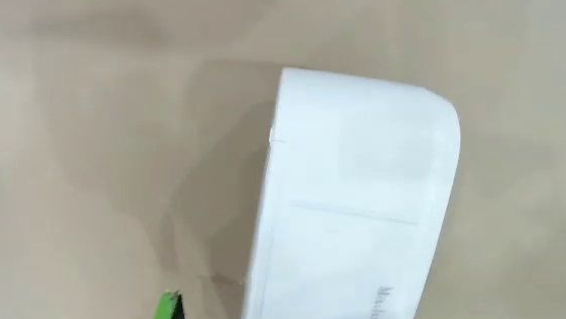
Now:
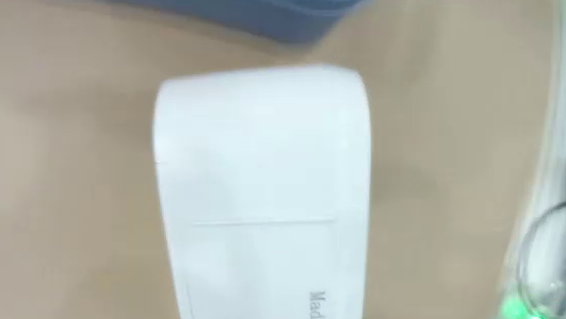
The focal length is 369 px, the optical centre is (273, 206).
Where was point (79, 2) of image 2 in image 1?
out of view
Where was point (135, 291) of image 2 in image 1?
[112, 274]
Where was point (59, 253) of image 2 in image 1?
out of view
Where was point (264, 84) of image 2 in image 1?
moved
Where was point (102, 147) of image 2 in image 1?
[35, 51]
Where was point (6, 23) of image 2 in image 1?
out of view
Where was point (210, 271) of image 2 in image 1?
moved
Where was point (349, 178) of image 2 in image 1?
moved
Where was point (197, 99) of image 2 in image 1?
moved
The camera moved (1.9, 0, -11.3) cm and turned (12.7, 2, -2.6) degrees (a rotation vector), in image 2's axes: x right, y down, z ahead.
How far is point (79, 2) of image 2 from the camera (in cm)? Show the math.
In image 1: out of view, so can't triangulate
Estimated depth ≈ 23.1 cm
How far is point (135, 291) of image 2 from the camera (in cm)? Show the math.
In image 1: (112, 274)
Lens distortion: too large to triangulate
Estimated depth ≈ 27.0 cm
